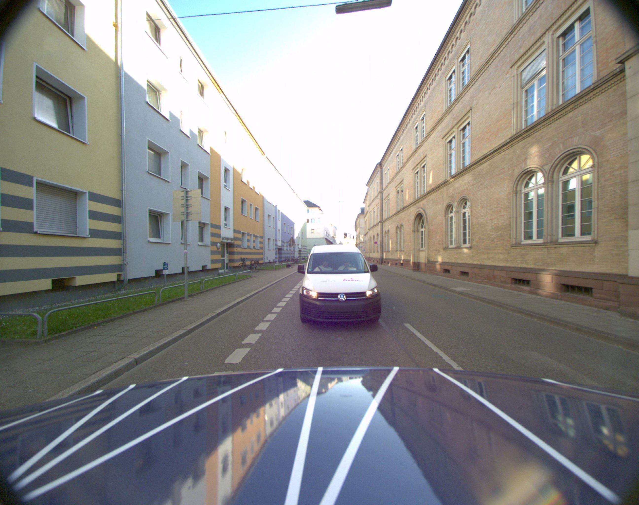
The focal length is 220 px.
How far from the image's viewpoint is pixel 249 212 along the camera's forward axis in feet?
65.5

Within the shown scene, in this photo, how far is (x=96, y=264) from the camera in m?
6.95

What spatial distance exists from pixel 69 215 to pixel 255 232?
15031 millimetres

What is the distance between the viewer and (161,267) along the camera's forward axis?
9.64 meters

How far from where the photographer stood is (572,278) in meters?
6.55

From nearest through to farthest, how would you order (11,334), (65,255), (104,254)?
(11,334)
(65,255)
(104,254)

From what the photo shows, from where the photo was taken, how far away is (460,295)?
888cm

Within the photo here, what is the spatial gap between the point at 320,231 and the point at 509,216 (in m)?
58.4

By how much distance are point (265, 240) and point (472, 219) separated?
62.5 ft

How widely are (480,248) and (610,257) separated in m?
5.03

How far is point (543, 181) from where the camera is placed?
7.63 metres

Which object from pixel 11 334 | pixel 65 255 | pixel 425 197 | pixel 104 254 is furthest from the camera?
pixel 425 197

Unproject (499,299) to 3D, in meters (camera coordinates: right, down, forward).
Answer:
(6.18, 1.56, 7.79)

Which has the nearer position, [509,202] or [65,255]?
[65,255]

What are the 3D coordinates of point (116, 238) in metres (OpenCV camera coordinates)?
(-6.96, -0.56, 7.63)

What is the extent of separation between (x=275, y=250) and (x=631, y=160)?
26373mm

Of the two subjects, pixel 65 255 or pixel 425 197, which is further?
pixel 425 197

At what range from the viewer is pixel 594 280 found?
6.02 m

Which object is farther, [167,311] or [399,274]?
[399,274]

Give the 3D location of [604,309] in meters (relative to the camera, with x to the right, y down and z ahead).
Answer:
(7.20, 1.38, 5.70)

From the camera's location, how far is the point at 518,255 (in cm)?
850

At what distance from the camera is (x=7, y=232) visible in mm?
4971

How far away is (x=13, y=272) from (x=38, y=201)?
191 centimetres
